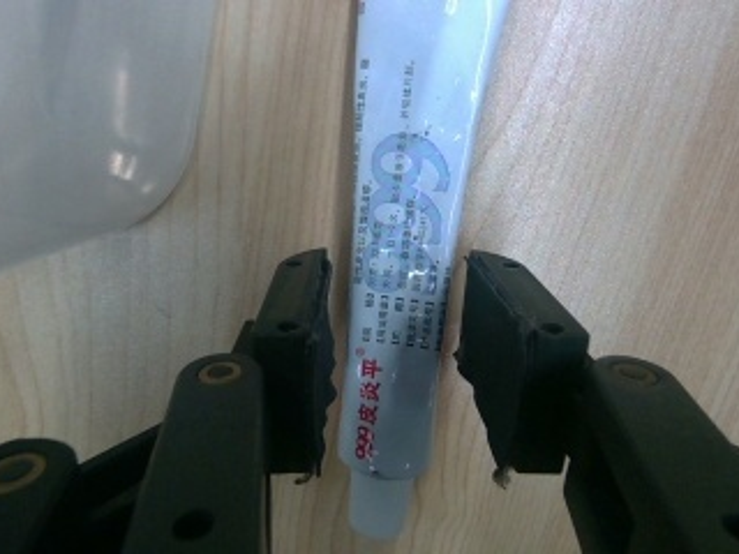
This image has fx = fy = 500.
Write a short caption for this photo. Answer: Ointment tube between gripper jaws
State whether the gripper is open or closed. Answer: The gripper is open, with its jaws apart.
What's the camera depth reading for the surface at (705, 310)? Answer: 0.126 meters
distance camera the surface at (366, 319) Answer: 0.107 meters
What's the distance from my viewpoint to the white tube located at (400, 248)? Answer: 0.104 meters
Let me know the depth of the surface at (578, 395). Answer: 0.073 meters
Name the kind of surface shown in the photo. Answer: Light wood-grain surface
